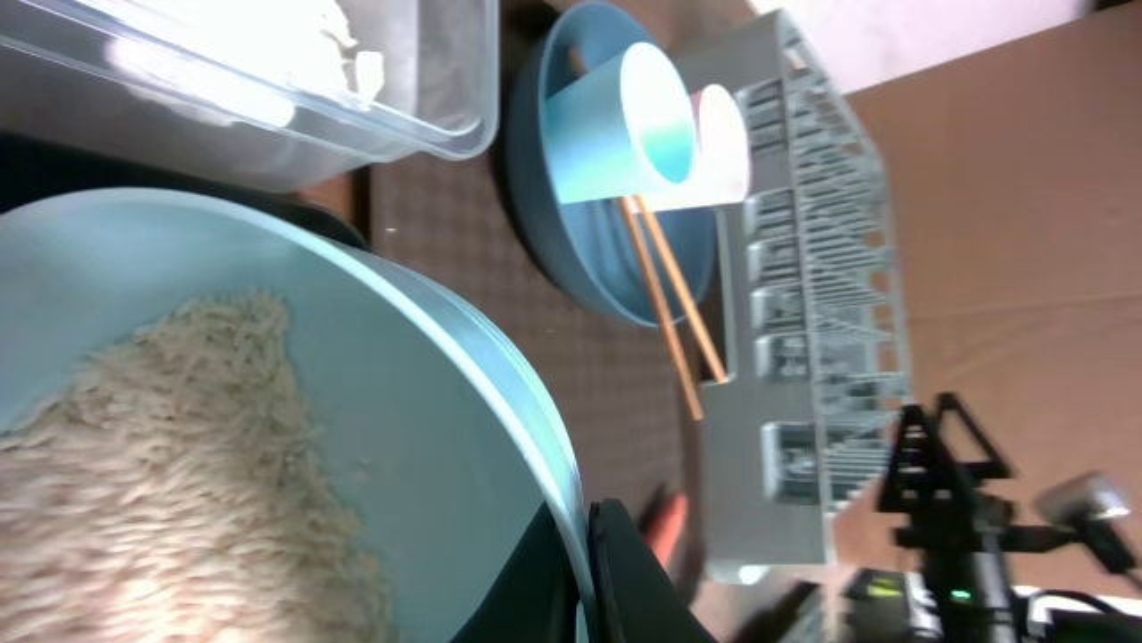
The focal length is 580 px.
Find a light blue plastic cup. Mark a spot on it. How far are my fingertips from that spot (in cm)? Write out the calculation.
Where the fingertips would meet: pixel (569, 528), depth: about 9.5 cm
Light blue plastic cup: pixel (620, 133), depth: about 28.3 cm
Ahead = object depth - fingertip depth = 28.3 - 9.5 = 18.8 cm
Right of the fingertips: about 2.3 cm
Down from the fingertips: about -12.6 cm
Total distance = sqrt(ahead^2 + right^2 + down^2) = sqrt(18.8^2 + 2.3^2 + (-12.6)^2) = 22.7 cm
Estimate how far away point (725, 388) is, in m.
0.494
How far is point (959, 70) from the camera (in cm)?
93.8
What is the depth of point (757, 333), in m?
0.484
